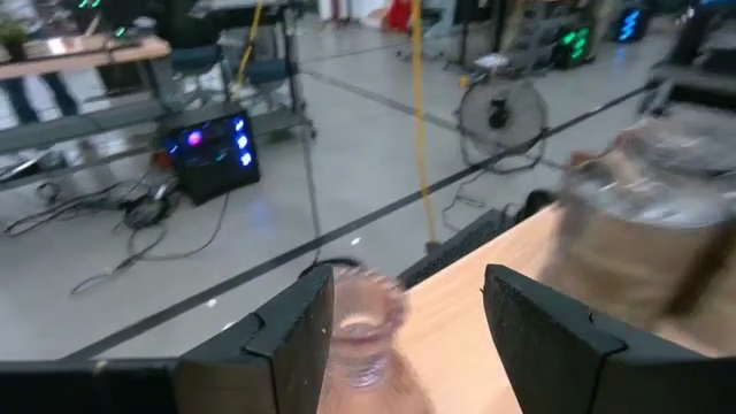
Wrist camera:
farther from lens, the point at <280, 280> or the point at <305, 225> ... point at <305, 225>
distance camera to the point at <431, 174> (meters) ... 2.4
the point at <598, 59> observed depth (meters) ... 4.8
